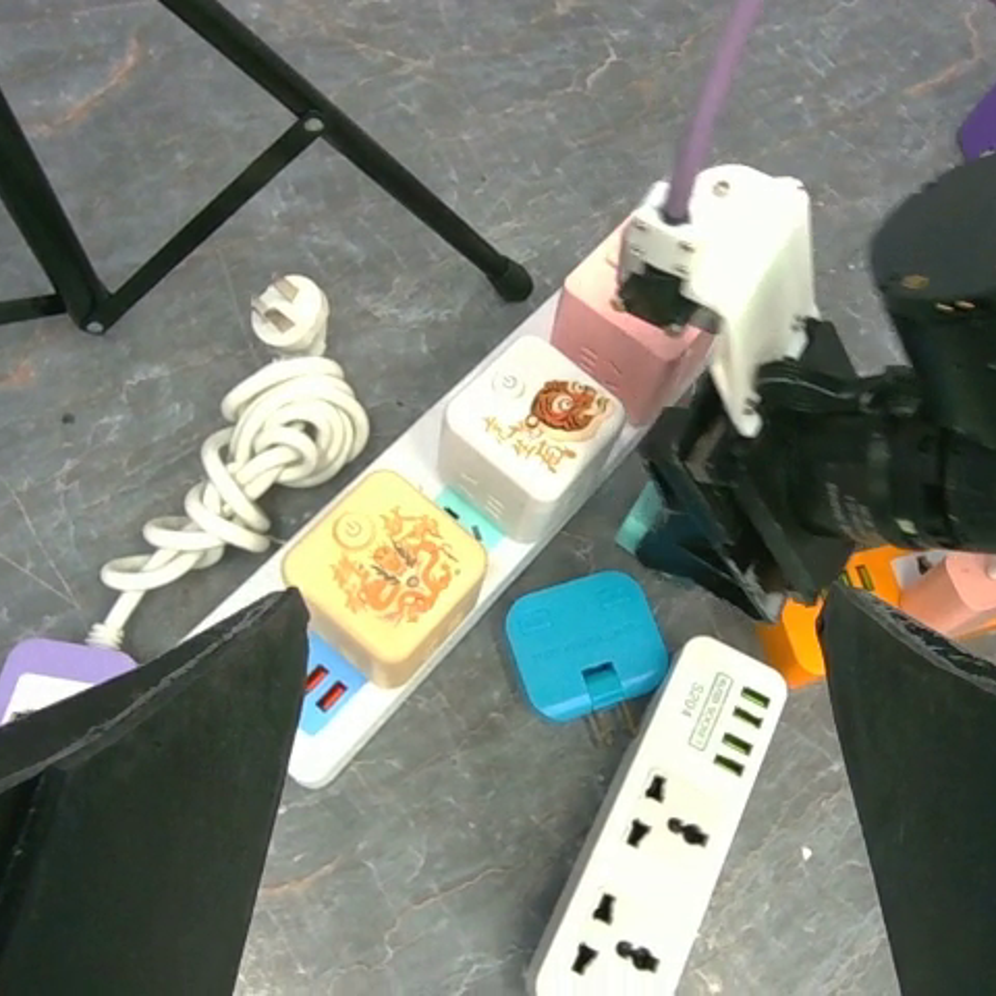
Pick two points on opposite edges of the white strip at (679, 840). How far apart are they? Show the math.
Real size ≈ 5.1 cm
Endpoints: (602, 807), (722, 859)
Size in the image = √((722 − 602)² + (859 − 807)²) = 131 px
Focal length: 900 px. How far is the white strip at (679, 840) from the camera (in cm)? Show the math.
Depth = focal length × real size / size in the image = 900 × 5.1 / 131 = 35.0 cm
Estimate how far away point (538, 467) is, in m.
0.342
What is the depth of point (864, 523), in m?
0.293
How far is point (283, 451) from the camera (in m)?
0.378
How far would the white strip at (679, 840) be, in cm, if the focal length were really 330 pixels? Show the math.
Depth = focal length × real size / size in the image = 330 × 5.1 / 131 = 12.8 cm
